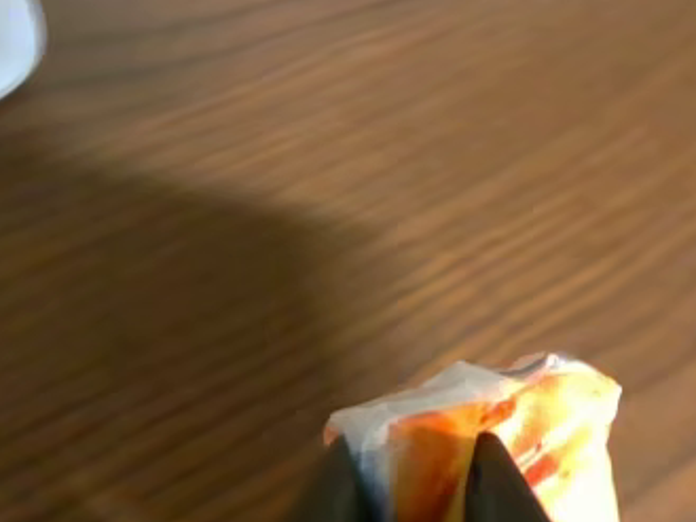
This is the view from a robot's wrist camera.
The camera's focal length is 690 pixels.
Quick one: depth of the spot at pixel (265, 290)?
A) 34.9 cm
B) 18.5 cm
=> B
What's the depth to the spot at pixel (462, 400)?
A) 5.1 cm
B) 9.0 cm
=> B
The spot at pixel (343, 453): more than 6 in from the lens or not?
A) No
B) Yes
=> A
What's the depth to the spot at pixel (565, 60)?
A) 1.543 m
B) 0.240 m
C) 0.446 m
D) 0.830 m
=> B
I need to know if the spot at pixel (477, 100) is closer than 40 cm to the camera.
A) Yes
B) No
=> A
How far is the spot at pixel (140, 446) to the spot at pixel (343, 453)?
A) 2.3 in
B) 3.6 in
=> B
